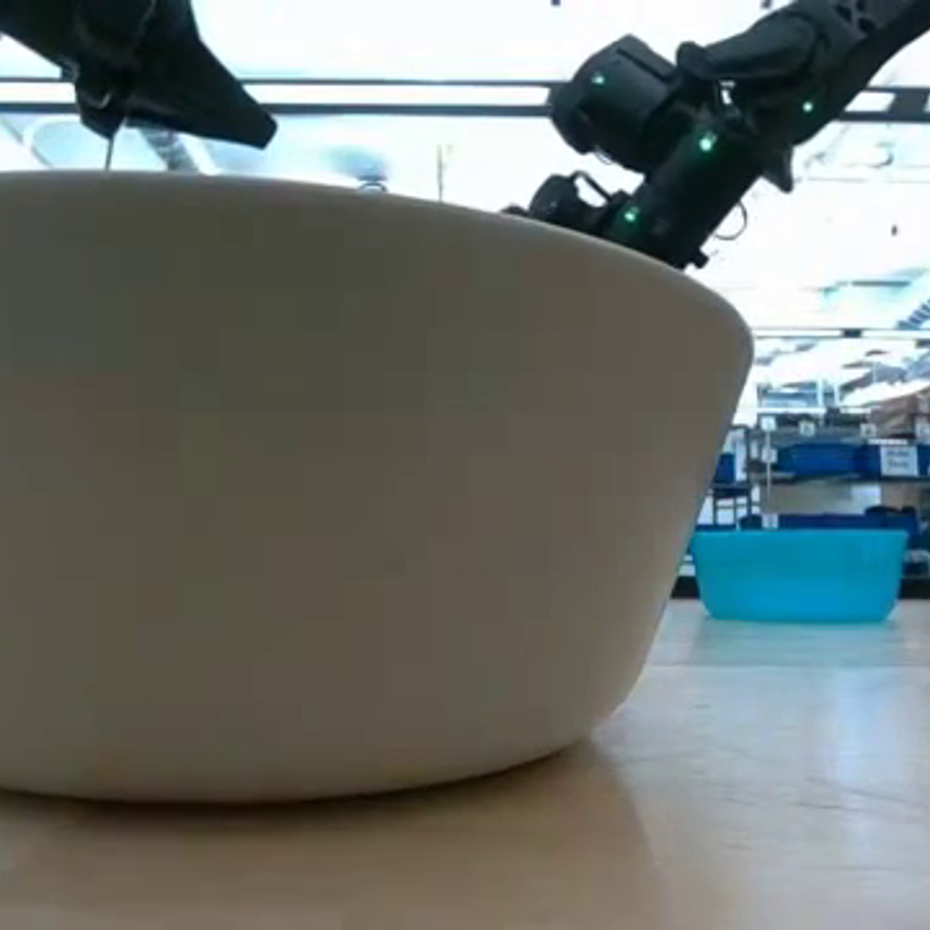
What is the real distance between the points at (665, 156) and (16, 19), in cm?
35.6
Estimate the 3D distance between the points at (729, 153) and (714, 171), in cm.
1.3
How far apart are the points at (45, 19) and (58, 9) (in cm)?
0.8
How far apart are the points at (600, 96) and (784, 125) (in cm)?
11.3
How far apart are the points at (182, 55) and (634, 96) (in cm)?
26.5
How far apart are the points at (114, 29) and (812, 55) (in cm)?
36.8
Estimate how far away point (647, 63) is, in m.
0.540
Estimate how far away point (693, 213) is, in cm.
50.9
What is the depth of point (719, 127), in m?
0.497
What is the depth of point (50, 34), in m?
0.411
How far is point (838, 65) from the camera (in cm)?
47.4
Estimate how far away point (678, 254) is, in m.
0.522
